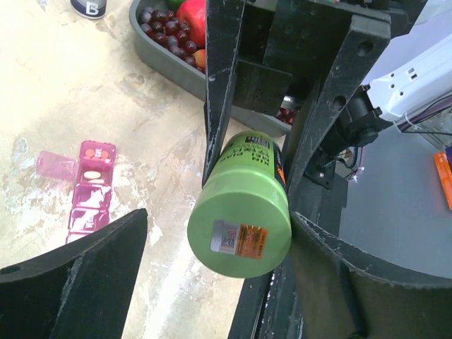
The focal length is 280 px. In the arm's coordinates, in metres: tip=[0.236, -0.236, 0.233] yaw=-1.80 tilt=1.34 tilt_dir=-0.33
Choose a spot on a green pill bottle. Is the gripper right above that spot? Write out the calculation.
Green pill bottle: pixel (239, 231)
Going straight down, the gripper lands at: (215, 217)
Gap right in the picture ≈ 0.003 m
Gap up in the picture ≈ -0.014 m
Picture right, in the arm's axes = (cos(yaw), sin(yaw)) = (cos(-1.80), sin(-1.80)) = (-0.227, -0.974)
Picture up, in the arm's axes = (-sin(yaw), cos(yaw)) = (0.974, -0.227)
Move = gap right × picture right + gap up × picture up = 0.003 × (-0.227, -0.974) + (-0.014) × (0.974, -0.227) = (-0.014, 0.000) m
Goal = tip + move = (0.236, -0.236) + (-0.014, 0.000) = (0.222, -0.236) m
Length of the move = √((-0.014)² + 0.000²) = 0.014 m
Lined up (within 0.02 m)? 0.014 < 0.02, so yes
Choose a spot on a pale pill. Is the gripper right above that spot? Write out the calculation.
Pale pill: pixel (90, 174)
Going straight down, the gripper lands at: (215, 217)
Gap right in the picture ≈ -0.082 m
Gap up in the picture ≈ 0.104 m
Picture right, in the arm's axes = (cos(yaw), sin(yaw)) = (cos(-1.80), sin(-1.80)) = (-0.227, -0.974)
Picture up, in the arm's axes = (-sin(yaw), cos(yaw)) = (0.974, -0.227)
Move = gap right × picture right + gap up × picture up = -0.082 × (-0.227, -0.974) + 0.104 × (0.974, -0.227) = (0.120, 0.056) m
Goal = tip + move = (0.236, -0.236) + (0.120, 0.056) = (0.356, -0.180) m
Length of the move = √(0.120² + 0.056²) = 0.132 m
Lined up (within 0.02 m)? 0.132 ≥ 0.02, so no
